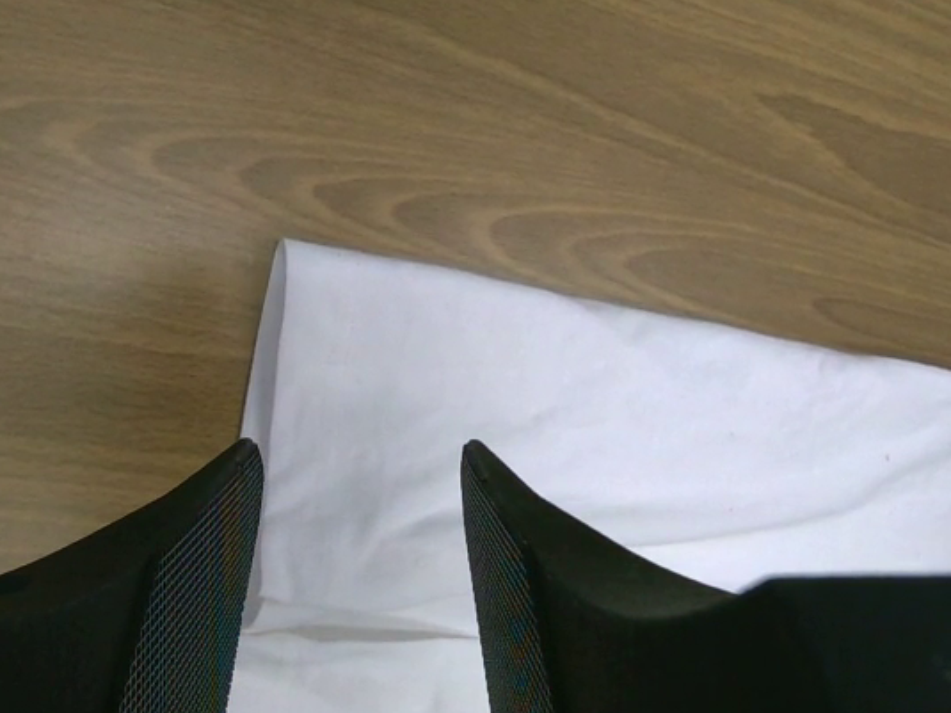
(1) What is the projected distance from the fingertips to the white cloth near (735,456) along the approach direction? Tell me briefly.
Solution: 6.8cm in the pointing direction.
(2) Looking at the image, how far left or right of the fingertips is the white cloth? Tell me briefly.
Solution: Close to 14.5cm right.
